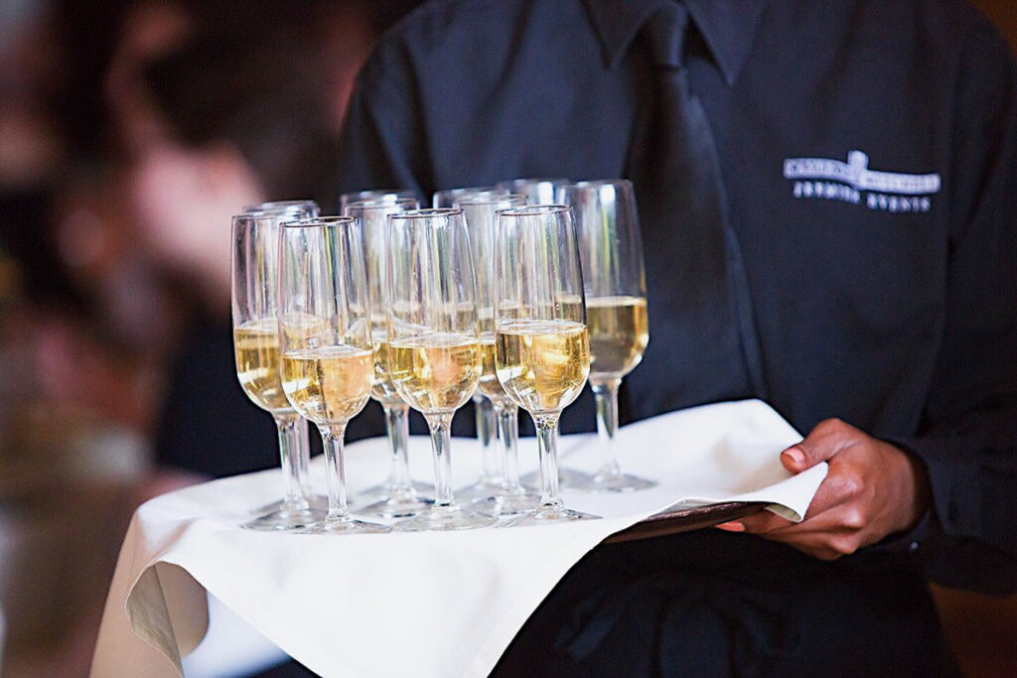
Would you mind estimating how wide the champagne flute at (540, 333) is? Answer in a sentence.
From the image, the width of the champagne flute at (540, 333) is estimated at 0.05 meters.
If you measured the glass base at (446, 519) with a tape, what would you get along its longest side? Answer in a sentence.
Lengthwise, the glass base at (446, 519) comes in at around 0.06 meters.
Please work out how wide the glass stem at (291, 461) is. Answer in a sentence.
From the image, the width of the glass stem at (291, 461) is estimated at 0.01 meters.
